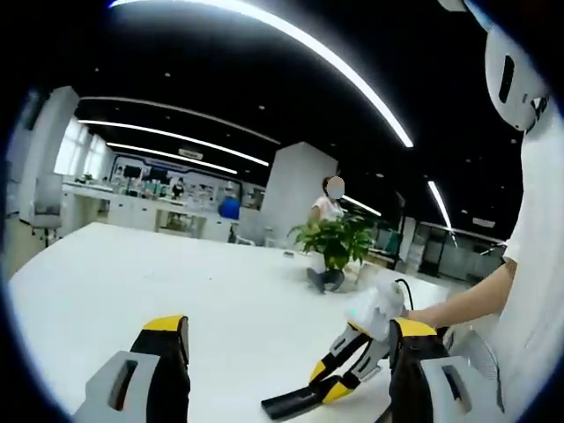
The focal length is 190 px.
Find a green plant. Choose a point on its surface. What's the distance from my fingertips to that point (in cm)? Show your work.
Where the fingertips would meet: at (287, 296), depth ≈ 12.4 cm
Green plant: at (344, 240), depth ≈ 75.2 cm
Ahead = object depth - fingertip depth = 75.2 - 12.4 = 62.8 cm
Right of the fingertips ≈ 22.1 cm
Down from the fingertips ≈ 1.4 cm
Total distance = √(ahead² + right² + down²) = √(62.8² + 22.1² + 1.4²) = 66.6 cm
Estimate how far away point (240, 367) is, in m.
0.25
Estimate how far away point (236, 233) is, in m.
2.12
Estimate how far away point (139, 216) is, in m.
1.45
